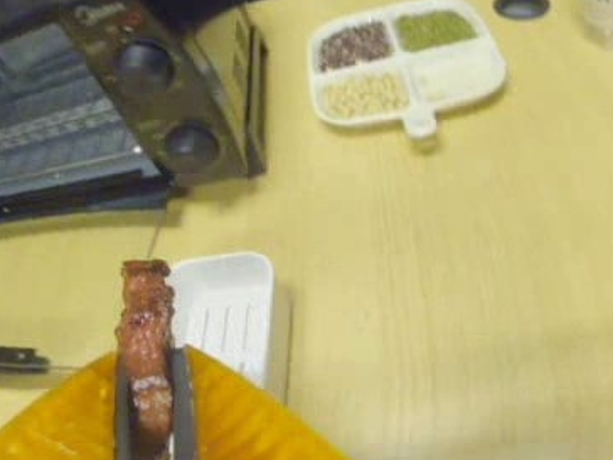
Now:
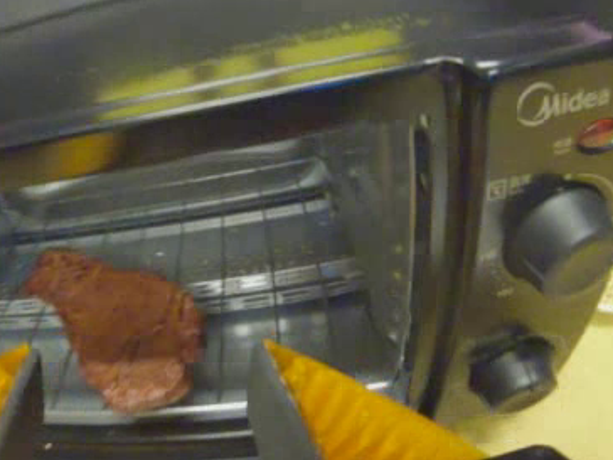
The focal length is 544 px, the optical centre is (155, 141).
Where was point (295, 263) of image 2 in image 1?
hidden
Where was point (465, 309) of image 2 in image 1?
[124, 105]
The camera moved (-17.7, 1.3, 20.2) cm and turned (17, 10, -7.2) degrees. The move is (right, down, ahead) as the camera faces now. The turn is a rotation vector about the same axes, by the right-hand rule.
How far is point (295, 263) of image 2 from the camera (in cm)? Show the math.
Same point in image 1: hidden, so can't triangulate
Estimated depth ≈ 27.3 cm
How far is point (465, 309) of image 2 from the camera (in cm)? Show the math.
Same point in image 1: (124, 105)
Lens distortion: too large to triangulate
Estimated depth ≈ 13.6 cm
